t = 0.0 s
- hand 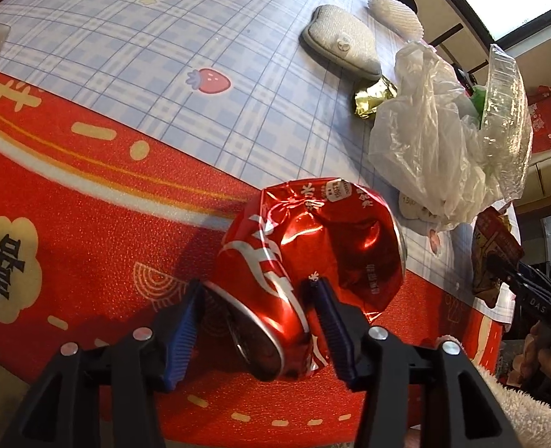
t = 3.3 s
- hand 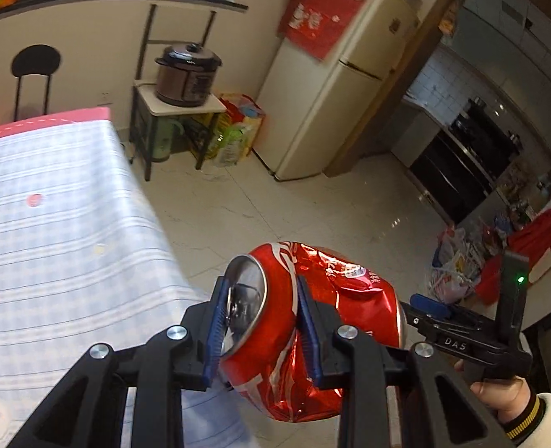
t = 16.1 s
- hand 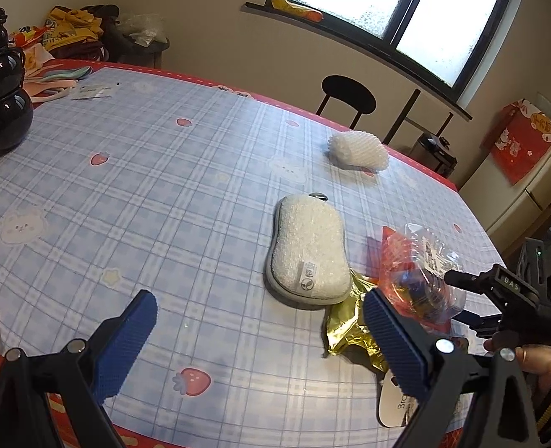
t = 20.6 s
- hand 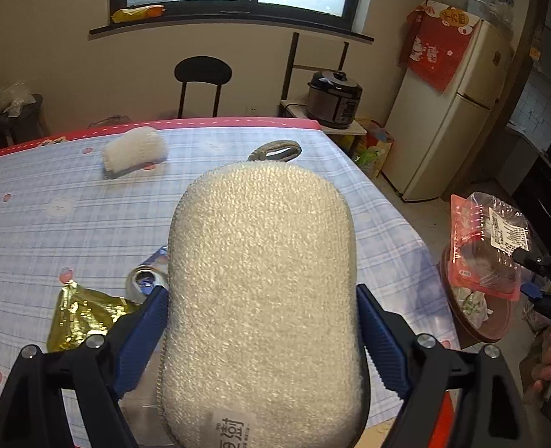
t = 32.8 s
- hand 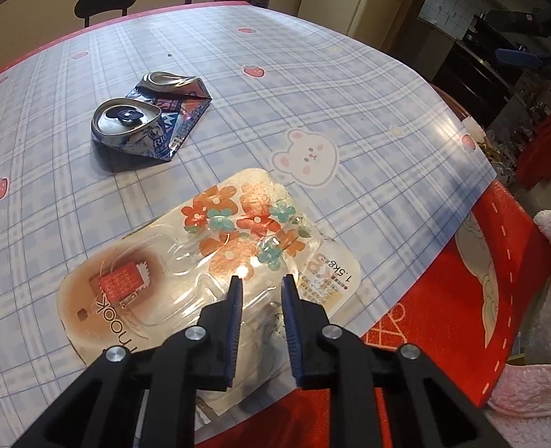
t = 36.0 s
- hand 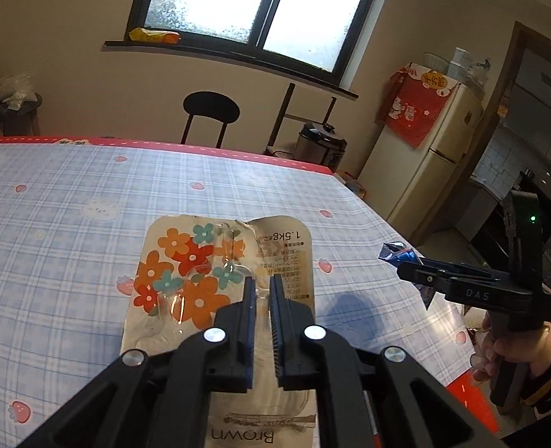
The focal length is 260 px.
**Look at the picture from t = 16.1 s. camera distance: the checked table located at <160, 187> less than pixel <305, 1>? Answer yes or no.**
Yes.

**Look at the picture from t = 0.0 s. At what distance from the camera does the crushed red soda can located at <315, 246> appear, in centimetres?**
11.6

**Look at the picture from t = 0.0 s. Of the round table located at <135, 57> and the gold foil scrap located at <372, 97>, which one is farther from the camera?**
gold foil scrap

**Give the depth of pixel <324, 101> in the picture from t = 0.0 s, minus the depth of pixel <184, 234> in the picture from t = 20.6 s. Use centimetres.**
9.1

